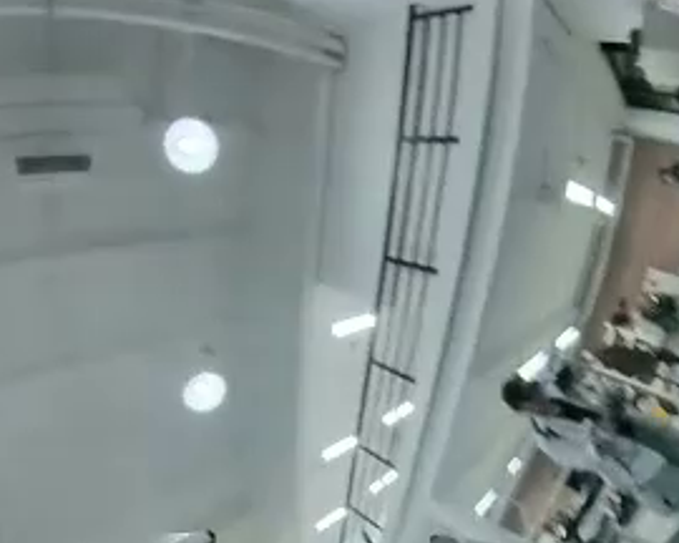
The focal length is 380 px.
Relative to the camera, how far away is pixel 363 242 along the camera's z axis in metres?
4.76

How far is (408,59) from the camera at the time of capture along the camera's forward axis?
4005 millimetres

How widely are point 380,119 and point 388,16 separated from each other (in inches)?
47.12

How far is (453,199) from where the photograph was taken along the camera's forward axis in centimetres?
360.6

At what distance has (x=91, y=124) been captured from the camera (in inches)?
133.42

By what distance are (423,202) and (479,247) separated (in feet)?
2.81

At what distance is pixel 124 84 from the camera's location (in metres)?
3.51

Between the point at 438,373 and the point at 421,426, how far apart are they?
0.69m

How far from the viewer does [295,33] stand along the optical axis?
4.21 m

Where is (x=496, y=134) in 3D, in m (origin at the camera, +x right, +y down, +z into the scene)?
(1.375, -1.245, 3.286)

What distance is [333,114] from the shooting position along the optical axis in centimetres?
492.5

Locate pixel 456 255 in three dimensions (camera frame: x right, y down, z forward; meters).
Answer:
(1.102, -0.174, 3.581)

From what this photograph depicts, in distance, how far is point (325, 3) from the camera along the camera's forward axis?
394.6 cm

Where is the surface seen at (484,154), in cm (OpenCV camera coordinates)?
(128.6, -107.8, 337.1)

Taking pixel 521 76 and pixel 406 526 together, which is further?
pixel 406 526

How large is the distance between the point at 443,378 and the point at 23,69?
5099 millimetres

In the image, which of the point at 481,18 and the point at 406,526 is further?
the point at 406,526

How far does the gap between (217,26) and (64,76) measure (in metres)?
1.56

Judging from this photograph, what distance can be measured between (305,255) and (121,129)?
9.717 feet

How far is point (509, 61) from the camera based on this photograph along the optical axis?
3122 millimetres
